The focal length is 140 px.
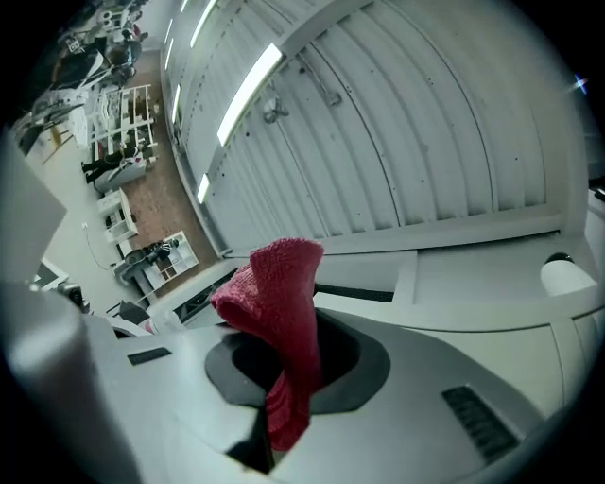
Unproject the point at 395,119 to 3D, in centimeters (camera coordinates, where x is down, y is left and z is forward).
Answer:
(-80.5, -63.2, 68.9)

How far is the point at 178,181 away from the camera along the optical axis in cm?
346.0

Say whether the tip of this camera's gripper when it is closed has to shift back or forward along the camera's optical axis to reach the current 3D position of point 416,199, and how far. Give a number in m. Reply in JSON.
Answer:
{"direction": "forward", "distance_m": 0.748}

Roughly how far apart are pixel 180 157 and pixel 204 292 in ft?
13.153

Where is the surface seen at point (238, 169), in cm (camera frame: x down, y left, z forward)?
(-111.1, 100.6, 205.4)

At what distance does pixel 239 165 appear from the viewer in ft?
6.532

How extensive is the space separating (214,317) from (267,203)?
1865 mm

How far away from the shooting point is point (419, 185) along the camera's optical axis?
0.799 meters

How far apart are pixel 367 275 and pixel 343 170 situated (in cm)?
88.8

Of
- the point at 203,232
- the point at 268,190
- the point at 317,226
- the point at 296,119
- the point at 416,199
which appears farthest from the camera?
the point at 203,232

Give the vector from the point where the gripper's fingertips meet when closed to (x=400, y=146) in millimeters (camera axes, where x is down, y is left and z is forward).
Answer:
(-689, -681, 654)

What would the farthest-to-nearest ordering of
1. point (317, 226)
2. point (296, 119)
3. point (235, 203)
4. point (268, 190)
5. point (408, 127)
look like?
point (235, 203) > point (268, 190) > point (317, 226) > point (296, 119) > point (408, 127)

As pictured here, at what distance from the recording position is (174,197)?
11.092 ft

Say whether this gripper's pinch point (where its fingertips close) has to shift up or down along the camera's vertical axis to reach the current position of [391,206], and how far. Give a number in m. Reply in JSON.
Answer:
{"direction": "up", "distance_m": 0.306}

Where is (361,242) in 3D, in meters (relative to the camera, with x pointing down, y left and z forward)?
(0.028, -0.498, 1.137)

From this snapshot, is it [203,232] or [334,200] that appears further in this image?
[203,232]

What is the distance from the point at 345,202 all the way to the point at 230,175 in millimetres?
2145

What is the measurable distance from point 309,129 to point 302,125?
96 millimetres

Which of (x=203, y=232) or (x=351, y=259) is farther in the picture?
(x=203, y=232)

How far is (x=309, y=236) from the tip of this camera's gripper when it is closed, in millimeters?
1630

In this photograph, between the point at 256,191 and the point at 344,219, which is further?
the point at 256,191

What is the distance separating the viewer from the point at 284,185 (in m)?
1.601

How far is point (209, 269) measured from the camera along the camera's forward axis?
353.8cm

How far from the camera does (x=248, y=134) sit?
1576 mm

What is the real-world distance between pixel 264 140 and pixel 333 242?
1.416m

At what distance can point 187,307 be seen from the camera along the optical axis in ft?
8.169

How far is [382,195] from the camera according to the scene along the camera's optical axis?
1.001 m
